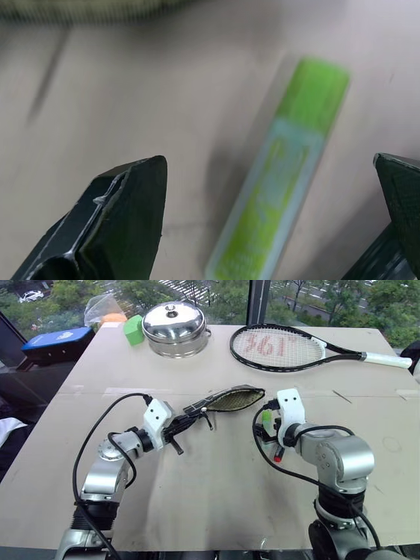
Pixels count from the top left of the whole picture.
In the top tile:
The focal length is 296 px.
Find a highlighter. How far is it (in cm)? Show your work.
Location: (280, 185)
Edge pixels: (249, 171), (305, 196)
Size in pixels = √((305 − 249)² + (196 − 171)²) = 61 px
True size ≈ 2.4 cm
Distance = focal length × true size ÷ size in pixels = 296 × 2.4 ÷ 61 = 11.6 cm
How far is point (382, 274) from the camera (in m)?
0.100
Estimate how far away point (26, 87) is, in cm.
15.7
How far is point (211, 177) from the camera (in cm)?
12.6
